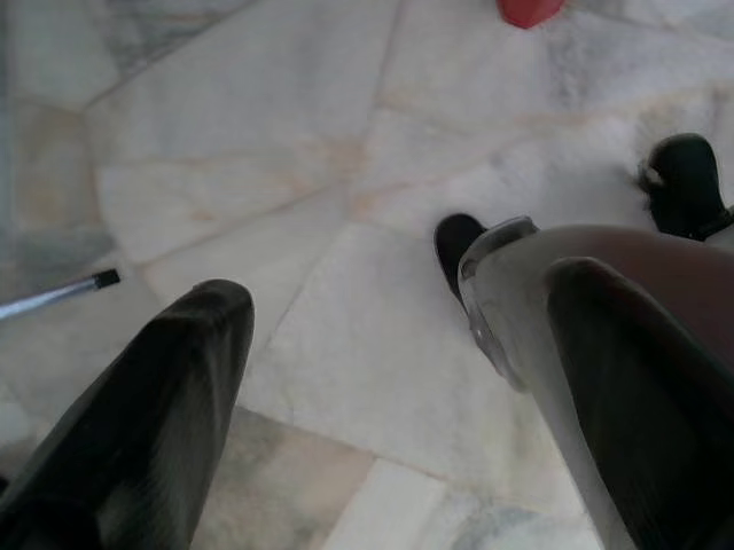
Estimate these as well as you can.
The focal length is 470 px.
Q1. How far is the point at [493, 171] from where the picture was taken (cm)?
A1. 58.3 centimeters

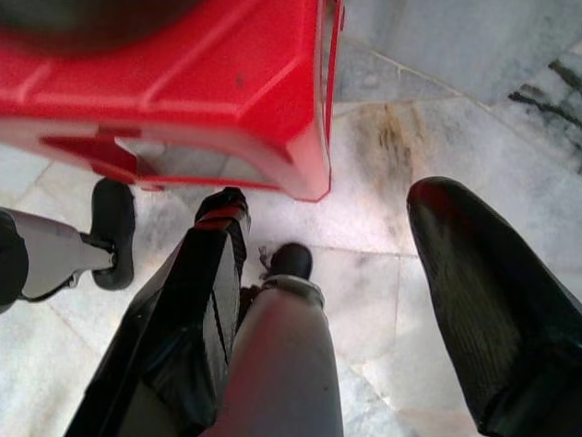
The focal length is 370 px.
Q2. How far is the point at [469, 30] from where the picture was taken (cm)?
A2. 59.1 centimeters

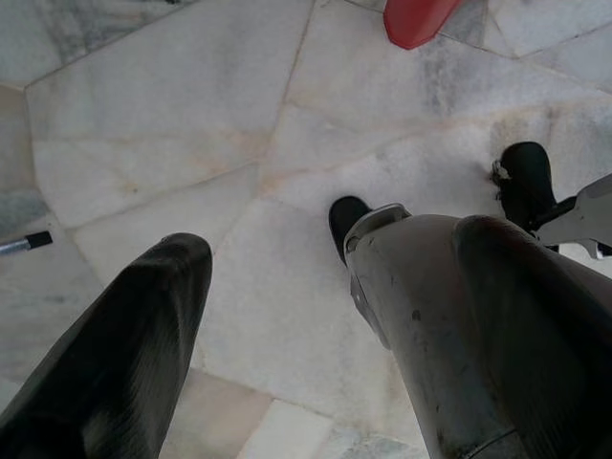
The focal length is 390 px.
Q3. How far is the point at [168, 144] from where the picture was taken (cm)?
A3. 59.6 centimeters

